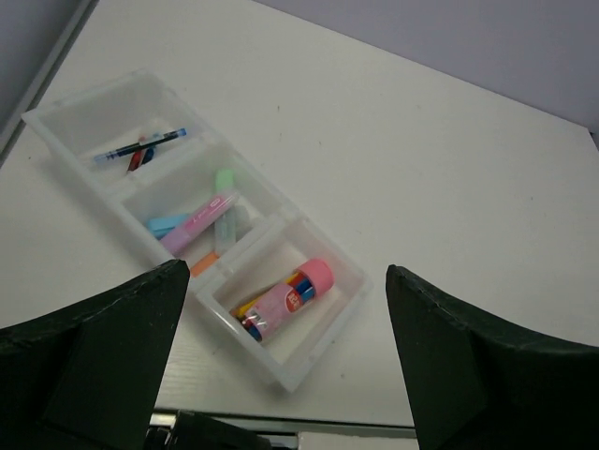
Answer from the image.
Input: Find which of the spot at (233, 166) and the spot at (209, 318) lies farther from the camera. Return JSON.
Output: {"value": "spot at (233, 166)"}
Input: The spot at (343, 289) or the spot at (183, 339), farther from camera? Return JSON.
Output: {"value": "spot at (343, 289)"}
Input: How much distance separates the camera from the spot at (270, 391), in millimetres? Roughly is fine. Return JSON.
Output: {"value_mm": 380}
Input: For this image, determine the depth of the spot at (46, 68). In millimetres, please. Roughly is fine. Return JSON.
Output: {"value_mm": 481}
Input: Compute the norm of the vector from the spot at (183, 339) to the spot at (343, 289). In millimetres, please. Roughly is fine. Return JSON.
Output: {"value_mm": 193}
